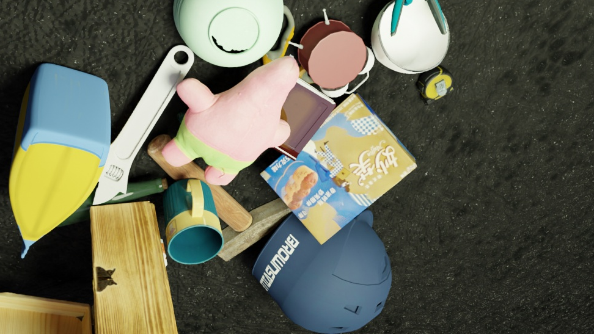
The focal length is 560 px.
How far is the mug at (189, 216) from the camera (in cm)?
85.2
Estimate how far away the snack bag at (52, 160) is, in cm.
73.4
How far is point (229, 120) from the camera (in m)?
0.742
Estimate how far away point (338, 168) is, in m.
0.886
